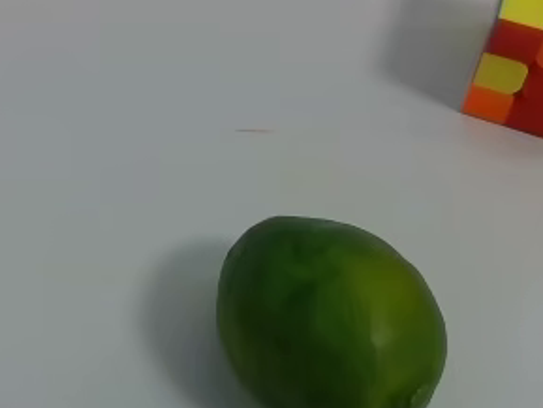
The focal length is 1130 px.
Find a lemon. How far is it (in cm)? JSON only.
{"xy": [333, 328], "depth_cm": 28.0}
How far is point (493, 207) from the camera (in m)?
0.37
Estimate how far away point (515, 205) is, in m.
0.37
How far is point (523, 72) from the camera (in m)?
0.36
